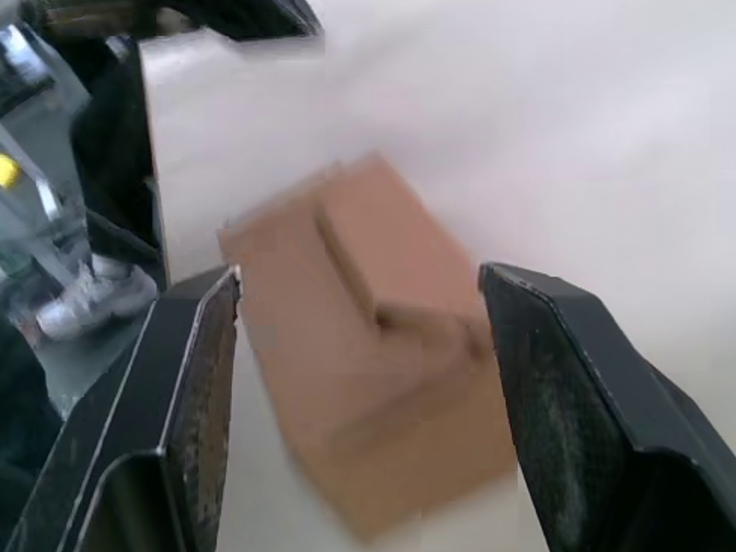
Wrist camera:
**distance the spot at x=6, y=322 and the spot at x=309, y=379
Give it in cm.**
80.0 cm

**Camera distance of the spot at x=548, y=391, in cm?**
7.6 cm

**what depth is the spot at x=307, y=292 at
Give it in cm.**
18.2 cm

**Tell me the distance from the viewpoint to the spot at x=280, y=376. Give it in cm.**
16.5 cm

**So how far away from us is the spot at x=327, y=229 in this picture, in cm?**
19.2 cm

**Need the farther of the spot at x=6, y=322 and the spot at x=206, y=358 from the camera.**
the spot at x=6, y=322

